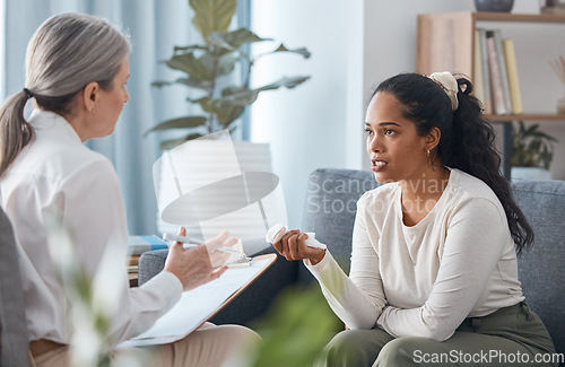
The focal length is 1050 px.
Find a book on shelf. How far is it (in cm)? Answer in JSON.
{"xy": [495, 77], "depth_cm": 304.3}
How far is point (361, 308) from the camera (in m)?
1.99
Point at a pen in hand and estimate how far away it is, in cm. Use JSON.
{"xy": [194, 243], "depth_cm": 173.7}
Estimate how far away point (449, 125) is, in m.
2.05
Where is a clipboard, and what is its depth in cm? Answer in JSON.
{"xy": [201, 304], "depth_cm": 185.8}
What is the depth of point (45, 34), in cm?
161.4
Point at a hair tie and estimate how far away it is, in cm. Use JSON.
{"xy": [448, 86], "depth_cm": 204.2}
